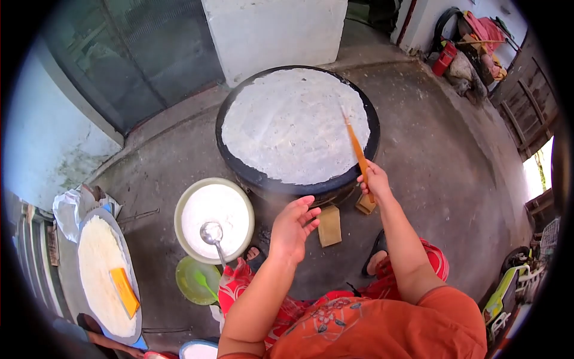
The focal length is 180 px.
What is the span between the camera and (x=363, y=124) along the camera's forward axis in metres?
0.610

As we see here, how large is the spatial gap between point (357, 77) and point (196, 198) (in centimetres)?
128.0

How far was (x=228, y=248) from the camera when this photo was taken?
2.047 ft

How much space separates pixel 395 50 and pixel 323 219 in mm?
1837

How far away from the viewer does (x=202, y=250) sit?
61.5 centimetres

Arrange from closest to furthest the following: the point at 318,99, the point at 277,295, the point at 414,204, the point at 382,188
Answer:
the point at 277,295
the point at 382,188
the point at 318,99
the point at 414,204

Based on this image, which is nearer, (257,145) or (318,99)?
(257,145)

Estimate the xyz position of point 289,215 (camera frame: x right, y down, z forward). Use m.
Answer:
(0.006, 0.074, 0.292)

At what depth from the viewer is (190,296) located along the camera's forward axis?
0.572 metres

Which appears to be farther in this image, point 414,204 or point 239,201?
point 414,204

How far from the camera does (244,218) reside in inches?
26.31

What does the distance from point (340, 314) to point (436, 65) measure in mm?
2420

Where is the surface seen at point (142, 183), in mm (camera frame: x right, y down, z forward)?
(-849, 79, 842)

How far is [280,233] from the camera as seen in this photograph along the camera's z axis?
27.7cm

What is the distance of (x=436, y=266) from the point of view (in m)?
0.295

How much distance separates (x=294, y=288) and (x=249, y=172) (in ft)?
1.699

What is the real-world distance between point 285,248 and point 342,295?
286 mm

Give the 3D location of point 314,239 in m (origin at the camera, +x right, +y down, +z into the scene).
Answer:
(0.119, 0.294, 0.731)

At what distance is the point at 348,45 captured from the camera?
4.024 feet

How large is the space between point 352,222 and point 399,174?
1.310ft

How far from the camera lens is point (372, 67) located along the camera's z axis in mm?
1223

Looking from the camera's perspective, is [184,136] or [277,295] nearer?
[277,295]

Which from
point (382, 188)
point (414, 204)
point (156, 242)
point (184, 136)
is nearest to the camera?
point (382, 188)
